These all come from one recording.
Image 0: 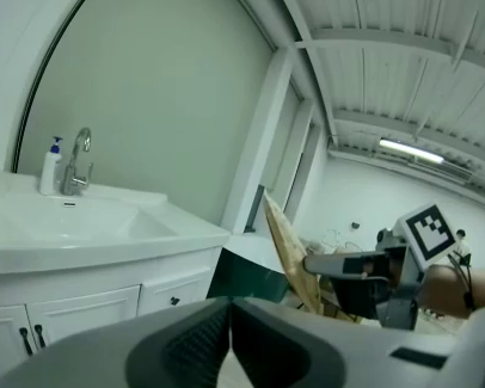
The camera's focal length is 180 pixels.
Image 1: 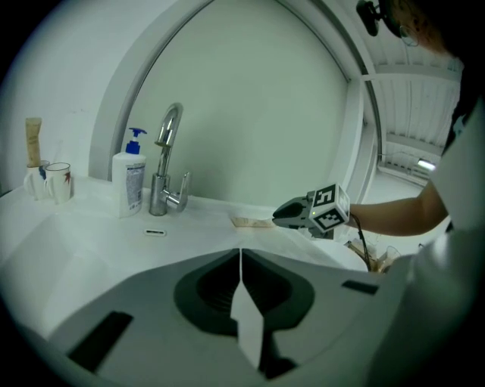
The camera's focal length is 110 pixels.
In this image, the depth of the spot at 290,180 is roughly 75 centimetres.
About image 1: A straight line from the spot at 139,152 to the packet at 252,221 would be 41 centimetres long.
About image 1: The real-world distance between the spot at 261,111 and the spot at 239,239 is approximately 59 centimetres.
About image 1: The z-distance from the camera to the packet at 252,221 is 43 centimetres.
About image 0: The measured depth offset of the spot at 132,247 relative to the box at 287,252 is 12 centimetres.
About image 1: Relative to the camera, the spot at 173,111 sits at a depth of 12 centimetres.
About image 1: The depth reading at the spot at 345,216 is 18 centimetres.
